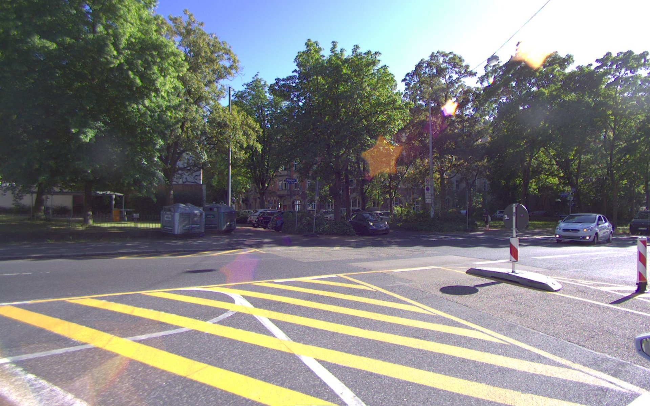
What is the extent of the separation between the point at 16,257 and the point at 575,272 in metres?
16.0

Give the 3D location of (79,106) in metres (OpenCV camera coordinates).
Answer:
(-10.99, -4.20, 14.78)

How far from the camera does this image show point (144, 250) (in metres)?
12.3

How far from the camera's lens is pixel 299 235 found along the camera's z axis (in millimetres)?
17426

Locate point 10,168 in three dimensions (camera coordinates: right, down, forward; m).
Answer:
(-12.88, -1.44, 13.55)

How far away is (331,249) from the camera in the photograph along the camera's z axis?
40.1 feet

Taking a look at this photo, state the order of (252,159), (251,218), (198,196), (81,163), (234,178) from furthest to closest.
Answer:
(234,178), (252,159), (198,196), (251,218), (81,163)

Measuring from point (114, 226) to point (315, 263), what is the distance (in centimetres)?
1309

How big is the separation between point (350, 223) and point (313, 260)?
1253cm

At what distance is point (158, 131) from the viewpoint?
16701 millimetres

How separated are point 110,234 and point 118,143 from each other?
167 inches

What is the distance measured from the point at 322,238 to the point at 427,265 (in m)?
9.01

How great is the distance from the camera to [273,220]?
2212cm

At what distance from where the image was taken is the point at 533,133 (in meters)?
24.0

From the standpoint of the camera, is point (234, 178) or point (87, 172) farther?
point (234, 178)

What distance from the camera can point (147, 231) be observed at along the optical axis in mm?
16066

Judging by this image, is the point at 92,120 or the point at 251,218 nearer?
the point at 92,120

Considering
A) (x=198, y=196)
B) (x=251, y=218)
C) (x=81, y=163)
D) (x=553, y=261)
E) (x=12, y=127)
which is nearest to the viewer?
(x=553, y=261)

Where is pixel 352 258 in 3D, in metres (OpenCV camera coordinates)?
(0.75, 1.52, 10.02)

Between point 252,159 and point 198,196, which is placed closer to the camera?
point 198,196

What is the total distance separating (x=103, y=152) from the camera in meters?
15.7

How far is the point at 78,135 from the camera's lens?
13.6 metres

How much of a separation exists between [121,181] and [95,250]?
592cm
